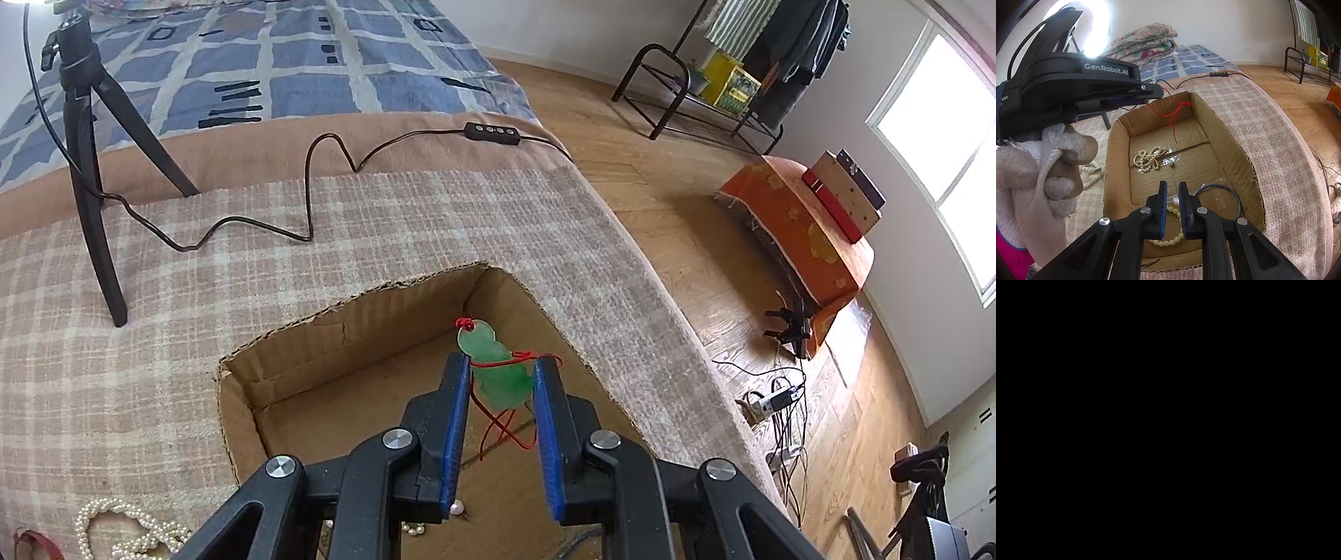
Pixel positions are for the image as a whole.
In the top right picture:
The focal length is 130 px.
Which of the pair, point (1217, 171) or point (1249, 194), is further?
point (1217, 171)

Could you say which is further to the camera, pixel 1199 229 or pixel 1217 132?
pixel 1217 132

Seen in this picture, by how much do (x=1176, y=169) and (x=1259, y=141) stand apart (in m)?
0.159

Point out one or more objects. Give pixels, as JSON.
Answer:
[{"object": "dark wire hoop", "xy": [1233, 191]}, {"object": "cream bead bracelet", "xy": [1176, 239]}, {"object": "pearl necklace", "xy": [1149, 159]}]

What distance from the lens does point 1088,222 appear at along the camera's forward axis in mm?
192

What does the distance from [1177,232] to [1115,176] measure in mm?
121

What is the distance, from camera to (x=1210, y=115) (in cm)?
19.6

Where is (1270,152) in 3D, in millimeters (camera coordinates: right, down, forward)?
(175, 4, 182)

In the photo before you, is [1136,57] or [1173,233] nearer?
[1173,233]

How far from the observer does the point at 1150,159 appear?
0.227 meters

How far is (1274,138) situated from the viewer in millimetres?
192

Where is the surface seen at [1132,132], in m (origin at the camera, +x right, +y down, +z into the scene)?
(-0.083, -0.037, 0.285)

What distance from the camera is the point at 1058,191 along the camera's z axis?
6.6 cm

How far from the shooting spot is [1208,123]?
21.2 centimetres

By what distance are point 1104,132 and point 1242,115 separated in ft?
1.228

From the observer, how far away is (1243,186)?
0.143 meters

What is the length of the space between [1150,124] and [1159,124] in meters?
0.019

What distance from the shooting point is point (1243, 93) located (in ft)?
0.984
